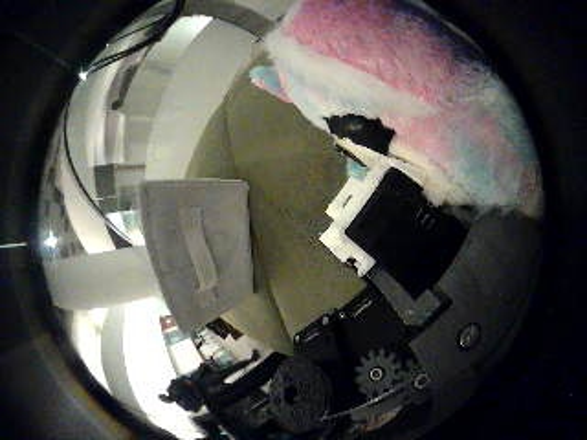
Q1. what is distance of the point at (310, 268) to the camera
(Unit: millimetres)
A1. Roughly 174 mm from the viewpoint.

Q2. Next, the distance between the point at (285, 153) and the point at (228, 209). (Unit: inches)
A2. It comes to 4.7 in.

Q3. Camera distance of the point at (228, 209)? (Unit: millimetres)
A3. About 204 mm from the camera.

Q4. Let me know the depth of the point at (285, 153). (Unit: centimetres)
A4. 17.1 cm, roughly.

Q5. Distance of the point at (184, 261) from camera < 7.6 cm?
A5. No

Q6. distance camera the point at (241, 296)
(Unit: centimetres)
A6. The point at (241, 296) sits about 23.3 cm away.

